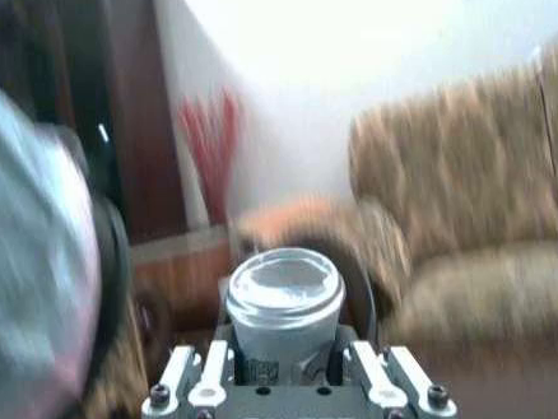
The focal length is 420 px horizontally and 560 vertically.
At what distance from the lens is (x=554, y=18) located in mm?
1761

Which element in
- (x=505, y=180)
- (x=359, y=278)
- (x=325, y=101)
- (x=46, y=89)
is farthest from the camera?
(x=46, y=89)

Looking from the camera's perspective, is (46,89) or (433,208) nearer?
(433,208)

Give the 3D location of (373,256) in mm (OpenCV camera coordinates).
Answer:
(298, 112, 1326)

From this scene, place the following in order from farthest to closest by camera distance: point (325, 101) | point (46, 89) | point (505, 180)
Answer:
1. point (46, 89)
2. point (325, 101)
3. point (505, 180)

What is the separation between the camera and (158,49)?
2608mm

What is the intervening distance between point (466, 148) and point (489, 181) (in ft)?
0.421

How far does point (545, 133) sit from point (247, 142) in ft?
4.818

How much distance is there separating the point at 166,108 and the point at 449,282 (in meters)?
1.905

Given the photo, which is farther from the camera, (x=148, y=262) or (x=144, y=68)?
(x=144, y=68)

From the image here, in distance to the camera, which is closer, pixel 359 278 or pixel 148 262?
pixel 359 278

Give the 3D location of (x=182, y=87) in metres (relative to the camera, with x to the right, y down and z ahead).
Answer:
(-0.617, -0.585, 2.619)

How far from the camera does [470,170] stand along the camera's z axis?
1624 mm

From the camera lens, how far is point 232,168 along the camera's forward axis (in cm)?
249.6

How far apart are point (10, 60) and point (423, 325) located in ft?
9.403

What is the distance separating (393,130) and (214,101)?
1.163 m

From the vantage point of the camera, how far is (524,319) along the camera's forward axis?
3.364 ft

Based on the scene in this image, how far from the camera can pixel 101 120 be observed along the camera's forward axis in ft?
7.775

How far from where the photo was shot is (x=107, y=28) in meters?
2.274

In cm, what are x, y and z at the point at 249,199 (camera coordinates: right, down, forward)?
(-18.2, -4.5, 246.1)

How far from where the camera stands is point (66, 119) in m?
2.484

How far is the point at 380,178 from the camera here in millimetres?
1783

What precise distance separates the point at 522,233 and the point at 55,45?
2.594 metres
